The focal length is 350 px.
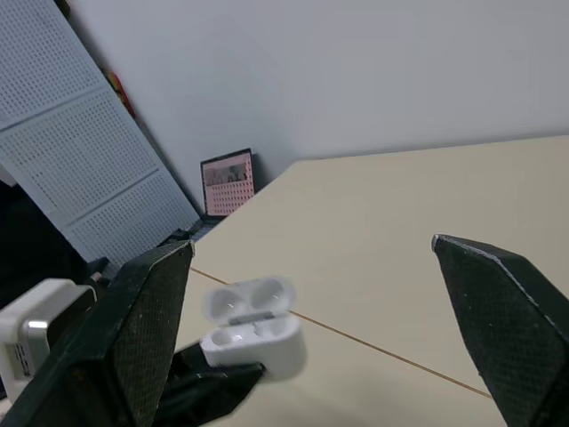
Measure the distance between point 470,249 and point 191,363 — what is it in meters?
0.167

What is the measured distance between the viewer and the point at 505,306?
7.1 centimetres

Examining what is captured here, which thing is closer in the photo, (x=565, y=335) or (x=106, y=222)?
(x=565, y=335)

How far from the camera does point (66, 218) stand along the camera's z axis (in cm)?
121.2

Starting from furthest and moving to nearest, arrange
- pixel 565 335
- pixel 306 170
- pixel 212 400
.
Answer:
pixel 306 170, pixel 212 400, pixel 565 335

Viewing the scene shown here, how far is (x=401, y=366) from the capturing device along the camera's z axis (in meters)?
0.284

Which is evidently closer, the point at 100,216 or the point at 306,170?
the point at 306,170

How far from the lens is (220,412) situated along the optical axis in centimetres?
17.1

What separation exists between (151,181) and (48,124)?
38.5cm

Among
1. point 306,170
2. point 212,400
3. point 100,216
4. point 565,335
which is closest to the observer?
point 565,335

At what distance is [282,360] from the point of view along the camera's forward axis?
168mm

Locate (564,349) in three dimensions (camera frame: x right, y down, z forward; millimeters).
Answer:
(46, 22, 56)

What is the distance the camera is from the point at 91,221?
1.255 metres

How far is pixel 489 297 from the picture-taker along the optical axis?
0.250 feet

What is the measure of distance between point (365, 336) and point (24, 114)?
131.5cm

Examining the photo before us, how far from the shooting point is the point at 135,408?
0.212 feet

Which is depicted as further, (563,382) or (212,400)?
(212,400)

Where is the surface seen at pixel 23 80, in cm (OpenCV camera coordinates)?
(-85.9, -44.6, 112.4)

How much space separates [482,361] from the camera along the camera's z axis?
3.13 inches

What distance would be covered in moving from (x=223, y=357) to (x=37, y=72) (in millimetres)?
1372

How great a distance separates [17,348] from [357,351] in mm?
256

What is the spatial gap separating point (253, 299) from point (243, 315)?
0.033ft

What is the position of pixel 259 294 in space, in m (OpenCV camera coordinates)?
(-0.013, 0.041, 0.183)
